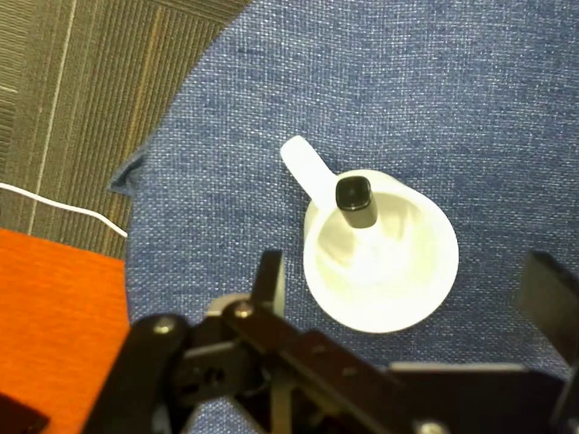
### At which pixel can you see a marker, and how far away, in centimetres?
354,196, 21 cm

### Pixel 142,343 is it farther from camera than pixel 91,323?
Nope.

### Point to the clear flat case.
No clear flat case in view, so I can't say.

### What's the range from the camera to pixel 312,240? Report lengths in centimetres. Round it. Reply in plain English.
About 25 cm.

